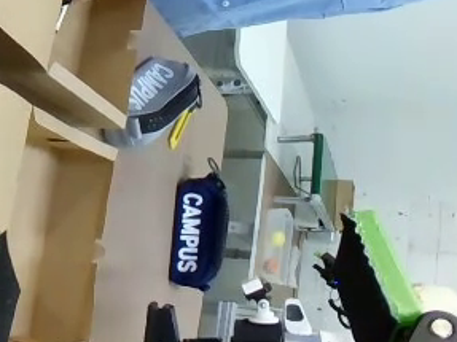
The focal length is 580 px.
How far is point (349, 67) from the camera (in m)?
3.41
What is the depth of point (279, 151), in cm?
220.8
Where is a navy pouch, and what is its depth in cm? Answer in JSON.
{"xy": [195, 233], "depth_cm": 107.9}
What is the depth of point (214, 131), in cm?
126.7
